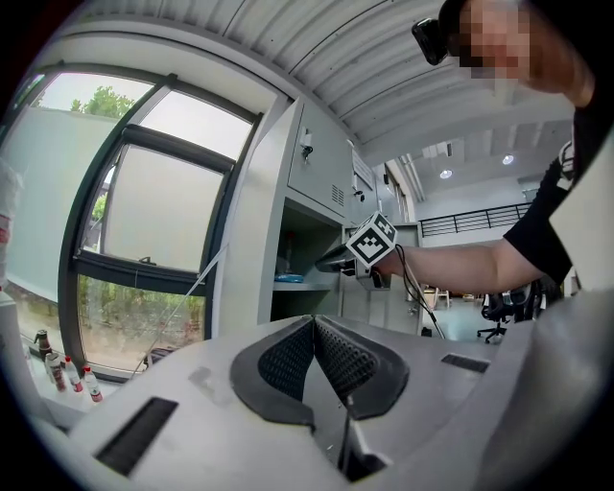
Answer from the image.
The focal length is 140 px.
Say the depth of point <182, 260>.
The camera is 71.6 centimeters from point <182, 260>.
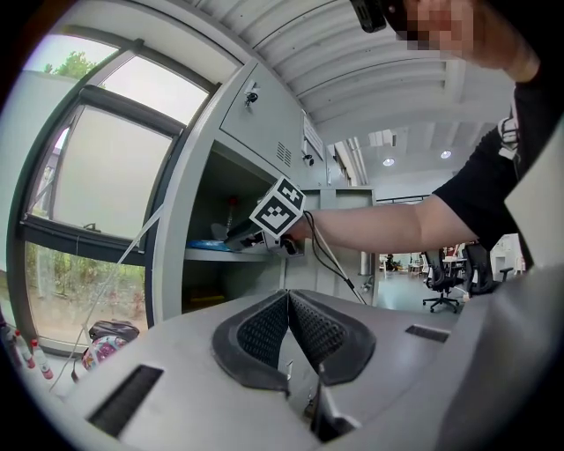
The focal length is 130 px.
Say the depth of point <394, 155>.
The camera is 394.8 centimeters from point <394, 155>.
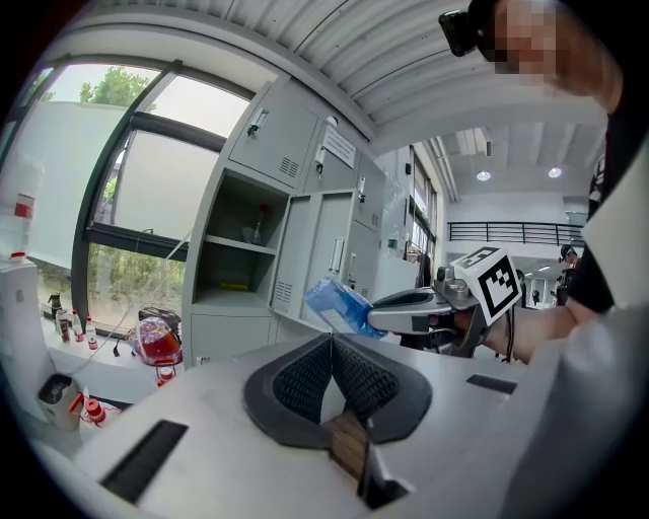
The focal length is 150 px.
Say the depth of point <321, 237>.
The camera is 46.1 centimeters from point <321, 237>.
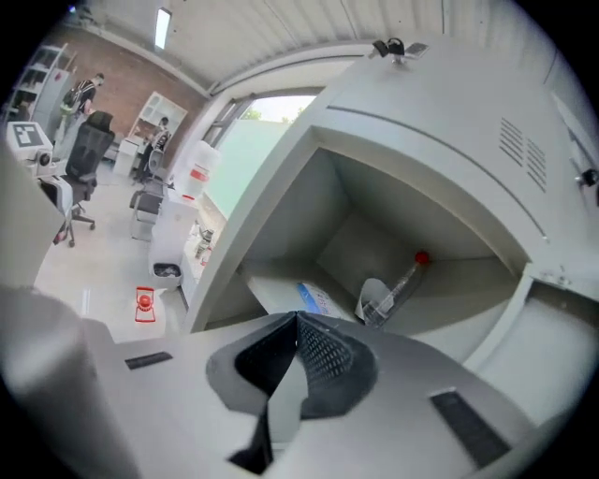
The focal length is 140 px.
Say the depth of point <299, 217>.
The camera is 28.2 centimeters from point <299, 217>.
